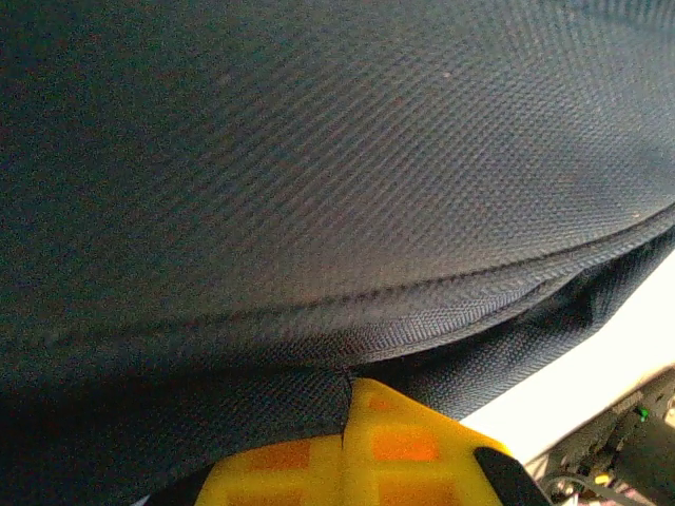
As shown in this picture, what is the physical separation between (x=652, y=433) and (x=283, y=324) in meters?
0.40

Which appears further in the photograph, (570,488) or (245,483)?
(570,488)

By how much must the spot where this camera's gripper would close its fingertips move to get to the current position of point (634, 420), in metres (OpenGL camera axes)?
(0.248, -0.106, -0.251)

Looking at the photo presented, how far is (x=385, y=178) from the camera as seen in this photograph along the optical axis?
68mm

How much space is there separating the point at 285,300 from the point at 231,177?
2.1 centimetres

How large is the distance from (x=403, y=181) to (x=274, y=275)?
1.03 inches

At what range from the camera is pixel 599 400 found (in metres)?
0.32

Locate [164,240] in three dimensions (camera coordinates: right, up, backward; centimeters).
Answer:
(-2.5, 0.2, -6.0)

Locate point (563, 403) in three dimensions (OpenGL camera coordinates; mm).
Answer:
(156, -105, -285)

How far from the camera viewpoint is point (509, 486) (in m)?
0.05

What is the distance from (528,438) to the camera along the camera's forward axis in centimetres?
27.5

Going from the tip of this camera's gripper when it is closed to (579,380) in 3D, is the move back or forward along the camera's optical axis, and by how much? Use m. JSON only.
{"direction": "forward", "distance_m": 0.192}

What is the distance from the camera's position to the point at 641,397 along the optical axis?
0.36 m

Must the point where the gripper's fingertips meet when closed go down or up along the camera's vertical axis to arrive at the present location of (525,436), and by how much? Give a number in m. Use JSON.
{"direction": "down", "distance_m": 0.087}

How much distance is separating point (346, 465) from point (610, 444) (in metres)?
0.38

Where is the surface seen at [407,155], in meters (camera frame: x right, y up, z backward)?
(0.011, 0.016, -0.068)

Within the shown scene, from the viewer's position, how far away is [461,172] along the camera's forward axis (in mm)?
71

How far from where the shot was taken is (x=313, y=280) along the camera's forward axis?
68mm

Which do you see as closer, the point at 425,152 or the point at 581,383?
the point at 425,152

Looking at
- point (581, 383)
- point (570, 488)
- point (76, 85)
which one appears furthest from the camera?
point (570, 488)

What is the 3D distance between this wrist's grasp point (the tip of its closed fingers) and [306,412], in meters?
0.03

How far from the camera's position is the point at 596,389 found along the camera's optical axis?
310 millimetres

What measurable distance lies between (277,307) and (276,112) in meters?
0.03

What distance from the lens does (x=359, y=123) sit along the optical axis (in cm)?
6.5

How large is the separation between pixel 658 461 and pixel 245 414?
0.39 metres

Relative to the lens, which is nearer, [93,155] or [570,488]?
[93,155]

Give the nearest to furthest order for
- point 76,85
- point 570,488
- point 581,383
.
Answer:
point 76,85 → point 581,383 → point 570,488
